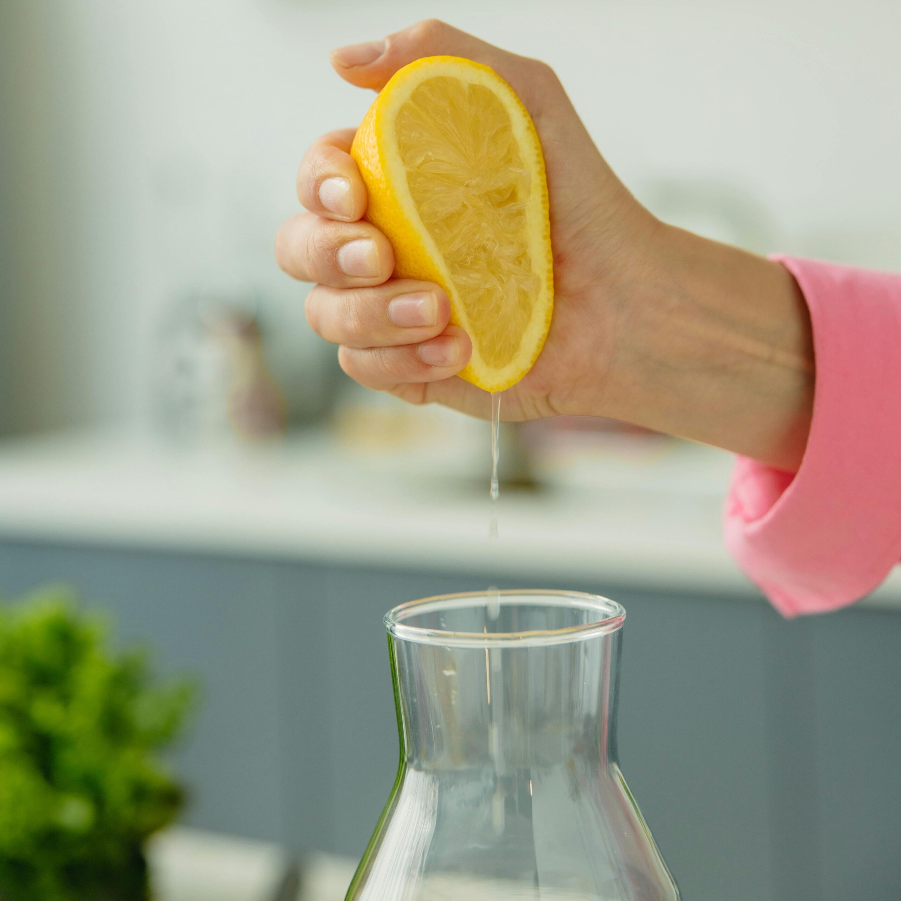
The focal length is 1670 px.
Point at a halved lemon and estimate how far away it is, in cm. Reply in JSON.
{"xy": [464, 205], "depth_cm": 35.5}
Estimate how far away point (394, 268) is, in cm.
37.7
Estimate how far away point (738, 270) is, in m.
0.44
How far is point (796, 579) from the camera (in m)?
0.45
